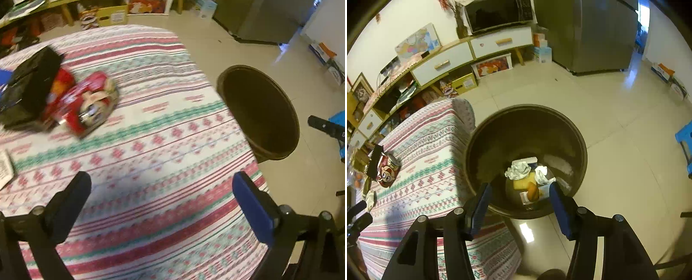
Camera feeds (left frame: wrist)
Please report the distance between the lens and the tablecloth located at <163, 129>. In centimetres, please.
Answer: It's roughly 23.5cm from the lens.
The point at <228, 21> or the red snack bag located at <84, 106>, farther from camera?
Answer: the point at <228, 21>
Can you tell if the point at <286, 22> is closer to the camera than the point at <78, 88>?
Answer: no
Between the tablecloth located at <163, 129> and the red snack bag located at <84, 106>, what's the distance? In centimetres, please.
Answer: ~10.8cm
Which one is farther, camera-wise: the point at <158, 141> or the point at <118, 252>?
Answer: Probably the point at <158, 141>.
distance from camera to the point at <59, 167>? In centimetres, please.
Answer: 17.9cm from the camera.
Between the point at <286, 22> and the point at <228, 21>, what's the distance? In centimetres, please.
Answer: About 53.5cm.
Work out how far the point at <78, 88> is from the point at <59, 167>. In centimetres, please.
Answer: That's roughly 10.0cm.
